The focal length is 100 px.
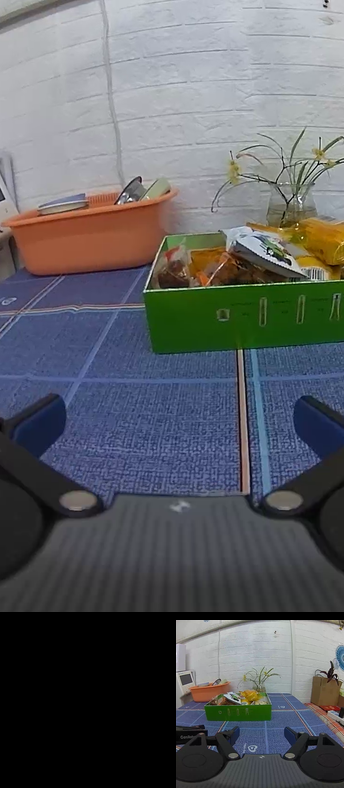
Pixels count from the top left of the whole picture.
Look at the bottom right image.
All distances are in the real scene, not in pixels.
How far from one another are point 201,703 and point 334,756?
73.7cm

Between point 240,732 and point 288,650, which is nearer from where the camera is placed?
point 240,732

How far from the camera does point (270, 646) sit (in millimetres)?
725

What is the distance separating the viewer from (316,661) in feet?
2.435

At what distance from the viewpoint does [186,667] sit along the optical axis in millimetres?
773

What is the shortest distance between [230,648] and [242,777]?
2.989ft

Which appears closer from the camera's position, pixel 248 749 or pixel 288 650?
pixel 248 749

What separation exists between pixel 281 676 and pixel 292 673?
0.110 metres

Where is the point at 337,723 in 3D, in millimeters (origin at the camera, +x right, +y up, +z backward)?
(481, -121, -443)

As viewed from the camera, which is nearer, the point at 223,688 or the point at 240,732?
the point at 240,732

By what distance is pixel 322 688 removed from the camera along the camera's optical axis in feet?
2.205

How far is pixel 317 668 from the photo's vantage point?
0.763 m

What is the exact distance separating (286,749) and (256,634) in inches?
34.38

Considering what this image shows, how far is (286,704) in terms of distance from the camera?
0.560m

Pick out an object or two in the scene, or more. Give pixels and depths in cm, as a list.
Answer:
- cardboard box (325,692): 68.0 cm

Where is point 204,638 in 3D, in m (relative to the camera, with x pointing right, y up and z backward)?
(-0.560, 0.657, -0.680)

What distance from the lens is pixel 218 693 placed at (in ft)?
2.034

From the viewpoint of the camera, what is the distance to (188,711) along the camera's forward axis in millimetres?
467
